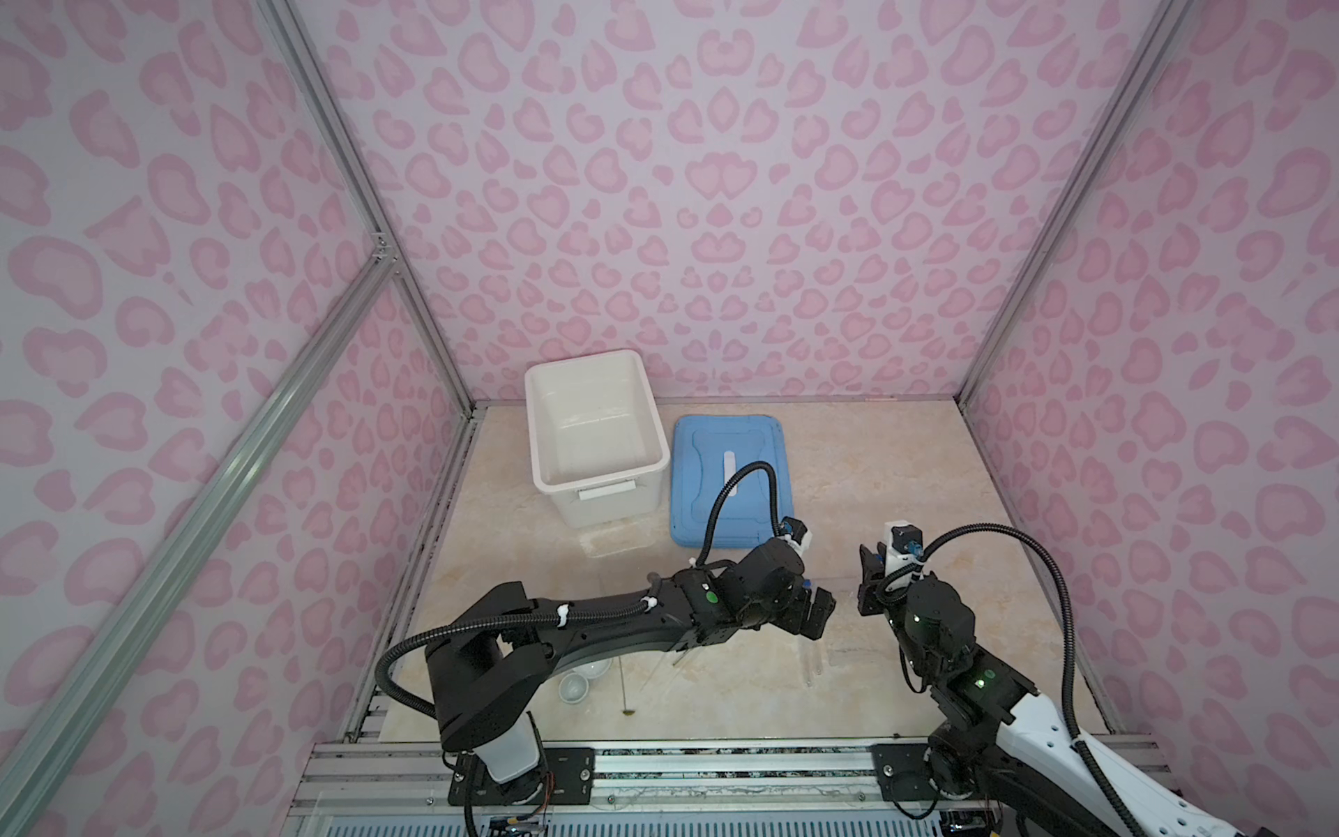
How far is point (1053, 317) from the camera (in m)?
0.97
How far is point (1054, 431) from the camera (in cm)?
98.3
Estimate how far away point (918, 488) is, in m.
1.07
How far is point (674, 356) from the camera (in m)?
1.18
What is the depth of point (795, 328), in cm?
112.0
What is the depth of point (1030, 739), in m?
0.53
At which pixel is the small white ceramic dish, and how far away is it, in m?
(574, 688), 0.822 m
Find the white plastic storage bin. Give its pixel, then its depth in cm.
(597, 442), 115.4 cm
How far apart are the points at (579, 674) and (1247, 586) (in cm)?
90.5
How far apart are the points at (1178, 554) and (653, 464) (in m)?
0.79
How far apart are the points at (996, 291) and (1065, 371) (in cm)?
21.1
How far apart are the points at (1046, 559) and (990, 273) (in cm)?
66.0
